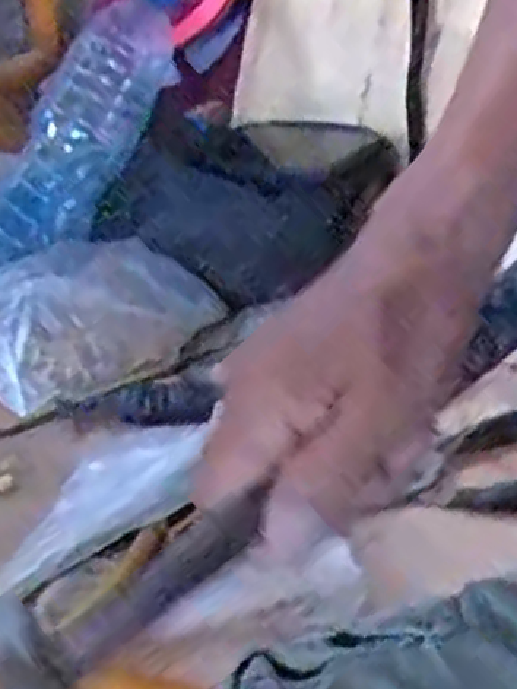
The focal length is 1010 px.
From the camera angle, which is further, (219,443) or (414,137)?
(414,137)

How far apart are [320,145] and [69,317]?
0.244m

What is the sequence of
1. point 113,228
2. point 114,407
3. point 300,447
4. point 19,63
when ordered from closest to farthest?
point 300,447
point 114,407
point 113,228
point 19,63

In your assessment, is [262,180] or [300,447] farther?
[262,180]

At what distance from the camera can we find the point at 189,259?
0.747 meters

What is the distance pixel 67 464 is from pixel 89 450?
17 mm

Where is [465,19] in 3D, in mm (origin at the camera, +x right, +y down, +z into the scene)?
(154, -242, 754)

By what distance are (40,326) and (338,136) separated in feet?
0.913

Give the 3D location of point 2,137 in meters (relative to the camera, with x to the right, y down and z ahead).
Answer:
(-0.252, -0.203, 1.000)

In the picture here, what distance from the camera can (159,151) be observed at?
83.3 centimetres

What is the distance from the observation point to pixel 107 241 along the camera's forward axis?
0.732 m

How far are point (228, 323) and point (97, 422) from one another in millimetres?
129

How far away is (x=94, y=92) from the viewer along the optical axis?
766 millimetres

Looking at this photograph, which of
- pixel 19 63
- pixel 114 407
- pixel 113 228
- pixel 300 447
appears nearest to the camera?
pixel 300 447

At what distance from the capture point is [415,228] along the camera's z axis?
318 mm

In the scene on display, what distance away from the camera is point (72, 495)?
53.6 centimetres

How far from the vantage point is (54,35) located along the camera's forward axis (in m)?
1.066

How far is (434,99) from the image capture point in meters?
0.755

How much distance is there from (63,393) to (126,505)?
0.529 ft

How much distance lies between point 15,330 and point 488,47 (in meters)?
0.400

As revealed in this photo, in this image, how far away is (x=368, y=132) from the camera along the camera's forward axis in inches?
30.66

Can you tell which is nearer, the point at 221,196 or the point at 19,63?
the point at 221,196

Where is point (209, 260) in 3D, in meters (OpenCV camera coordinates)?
(-0.036, -0.062, 0.750)
